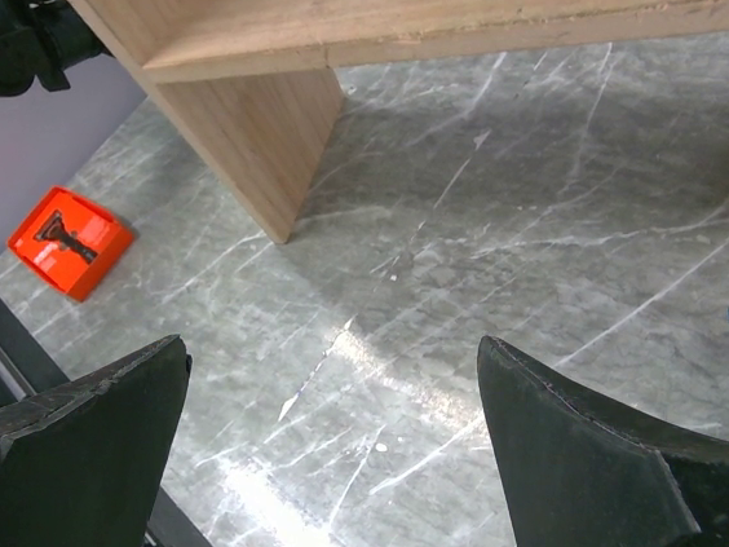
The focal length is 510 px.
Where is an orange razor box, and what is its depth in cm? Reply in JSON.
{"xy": [70, 242], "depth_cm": 60.9}
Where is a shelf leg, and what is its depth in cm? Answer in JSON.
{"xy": [259, 129], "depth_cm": 44.3}
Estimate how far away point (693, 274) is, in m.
0.354
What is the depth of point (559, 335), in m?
0.367
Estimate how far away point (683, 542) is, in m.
0.059
